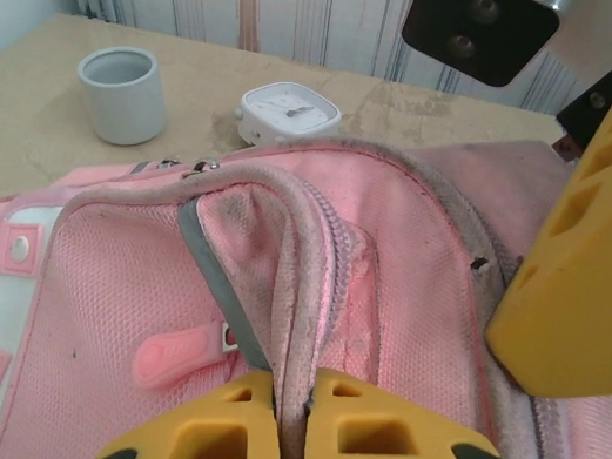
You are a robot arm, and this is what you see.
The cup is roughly 2.9 inches across.
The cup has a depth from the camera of 17.4 inches.
